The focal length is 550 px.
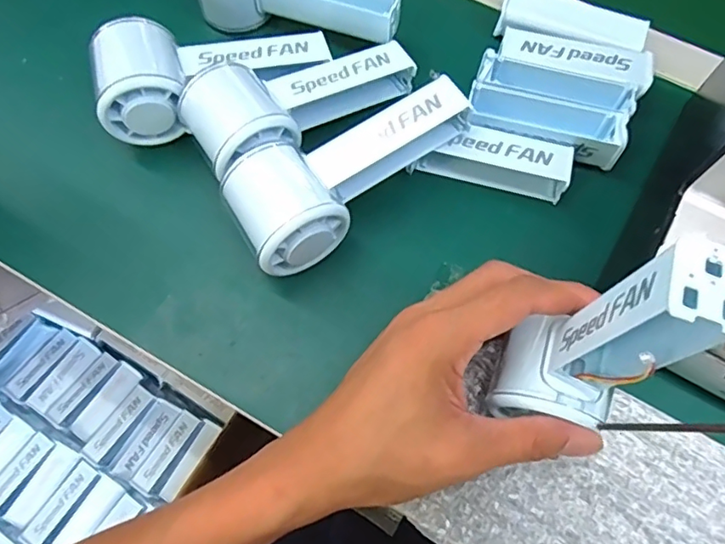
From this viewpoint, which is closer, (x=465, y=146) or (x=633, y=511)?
(x=633, y=511)

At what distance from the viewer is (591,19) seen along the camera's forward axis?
0.391 meters

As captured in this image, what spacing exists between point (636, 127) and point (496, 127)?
4.03 inches

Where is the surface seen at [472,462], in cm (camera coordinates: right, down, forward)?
(4.8, 8.4, 24.2)

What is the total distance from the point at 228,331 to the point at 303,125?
140 millimetres

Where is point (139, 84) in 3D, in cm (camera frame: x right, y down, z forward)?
(-13.2, -11.1, 32.5)

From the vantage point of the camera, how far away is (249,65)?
359mm

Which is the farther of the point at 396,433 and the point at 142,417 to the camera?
the point at 142,417

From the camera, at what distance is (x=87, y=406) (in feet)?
2.230

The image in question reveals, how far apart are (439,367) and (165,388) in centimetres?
54.6

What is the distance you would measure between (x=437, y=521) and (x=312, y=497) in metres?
0.076

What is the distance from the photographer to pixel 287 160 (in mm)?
306

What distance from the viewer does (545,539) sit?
0.281 meters

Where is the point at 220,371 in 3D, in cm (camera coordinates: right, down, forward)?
(-8.2, 5.7, 31.6)

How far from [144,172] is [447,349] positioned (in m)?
0.246

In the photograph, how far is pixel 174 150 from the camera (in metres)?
0.371

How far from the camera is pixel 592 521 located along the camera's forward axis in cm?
28.7

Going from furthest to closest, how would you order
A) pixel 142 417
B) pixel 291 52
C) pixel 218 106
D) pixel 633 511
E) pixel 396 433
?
pixel 142 417 > pixel 291 52 > pixel 218 106 > pixel 633 511 > pixel 396 433

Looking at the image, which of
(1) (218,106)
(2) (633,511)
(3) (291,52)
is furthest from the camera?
(3) (291,52)

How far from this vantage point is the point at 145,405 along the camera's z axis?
2.229 feet

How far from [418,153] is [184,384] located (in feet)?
1.624

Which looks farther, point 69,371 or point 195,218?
point 69,371

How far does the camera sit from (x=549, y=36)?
38.3 cm
